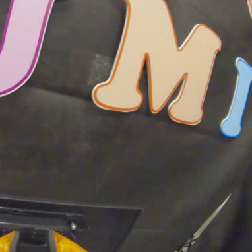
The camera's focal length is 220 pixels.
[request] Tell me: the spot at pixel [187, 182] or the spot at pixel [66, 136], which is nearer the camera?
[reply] The spot at pixel [66, 136] is the nearer one.
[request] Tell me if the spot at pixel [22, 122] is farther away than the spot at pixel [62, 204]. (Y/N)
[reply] Y.
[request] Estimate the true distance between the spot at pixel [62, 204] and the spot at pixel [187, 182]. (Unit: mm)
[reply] Around 545 mm, point to point.
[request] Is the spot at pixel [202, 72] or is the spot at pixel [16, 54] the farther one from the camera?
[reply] It's the spot at pixel [202, 72].
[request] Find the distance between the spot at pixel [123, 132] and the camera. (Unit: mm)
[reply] 492 mm or so.
